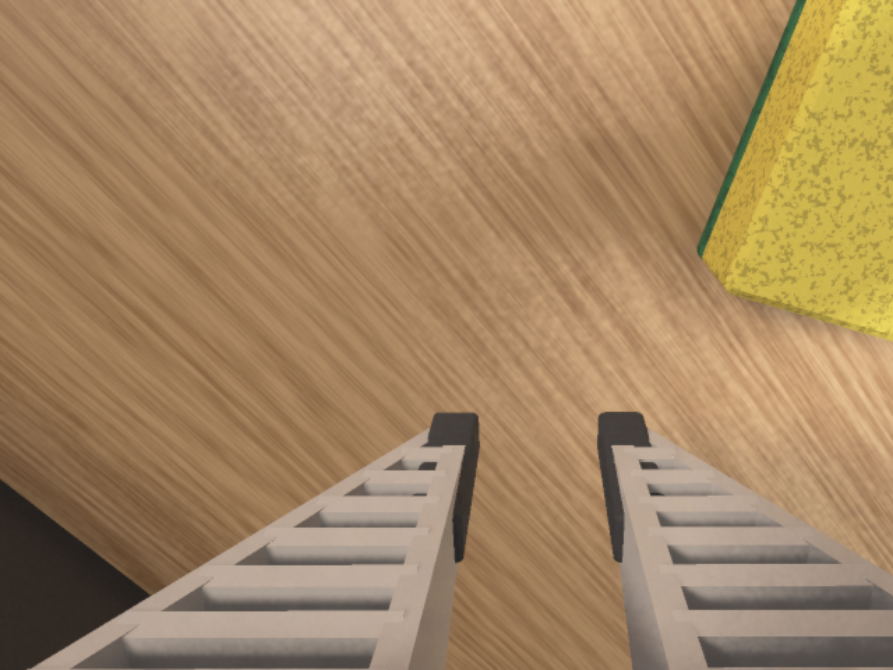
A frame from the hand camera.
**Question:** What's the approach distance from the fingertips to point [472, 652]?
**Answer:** 9 cm

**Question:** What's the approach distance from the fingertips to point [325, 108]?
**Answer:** 9 cm

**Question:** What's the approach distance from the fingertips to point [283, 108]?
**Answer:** 9 cm

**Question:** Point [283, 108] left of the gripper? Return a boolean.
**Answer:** true

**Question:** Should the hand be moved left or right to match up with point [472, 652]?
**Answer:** left

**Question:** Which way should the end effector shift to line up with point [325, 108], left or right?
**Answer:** left

